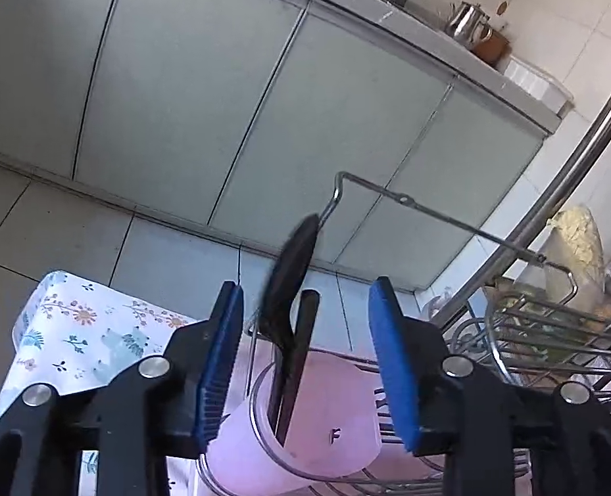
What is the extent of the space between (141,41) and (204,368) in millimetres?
853

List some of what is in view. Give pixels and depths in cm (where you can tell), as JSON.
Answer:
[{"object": "floral cloth", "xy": [75, 332], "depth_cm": 28.7}, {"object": "black spatula", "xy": [293, 273], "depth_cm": 13.8}, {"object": "pink utensil cup", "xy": [305, 437], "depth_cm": 16.0}, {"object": "wire dish rack", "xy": [535, 345]}]

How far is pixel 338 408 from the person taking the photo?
17.5cm

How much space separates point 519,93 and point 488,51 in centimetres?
29.3

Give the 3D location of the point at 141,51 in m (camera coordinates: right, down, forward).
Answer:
(-0.357, -0.409, 0.742)

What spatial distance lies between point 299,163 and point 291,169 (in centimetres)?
2.6

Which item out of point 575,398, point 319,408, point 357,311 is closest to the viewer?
point 575,398

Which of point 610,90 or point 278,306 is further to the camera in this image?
point 610,90

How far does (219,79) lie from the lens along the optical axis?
0.81m

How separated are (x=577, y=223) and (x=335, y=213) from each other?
2.238 ft

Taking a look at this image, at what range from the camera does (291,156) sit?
962mm

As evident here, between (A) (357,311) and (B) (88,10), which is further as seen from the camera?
(A) (357,311)

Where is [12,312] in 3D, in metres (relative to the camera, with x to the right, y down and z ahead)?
(-0.618, 0.163, 0.692)

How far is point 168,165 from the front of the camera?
94.7cm

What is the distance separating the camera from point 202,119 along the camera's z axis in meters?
0.87

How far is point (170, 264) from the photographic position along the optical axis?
1.02 m

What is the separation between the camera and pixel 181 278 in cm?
101.5

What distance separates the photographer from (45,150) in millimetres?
875
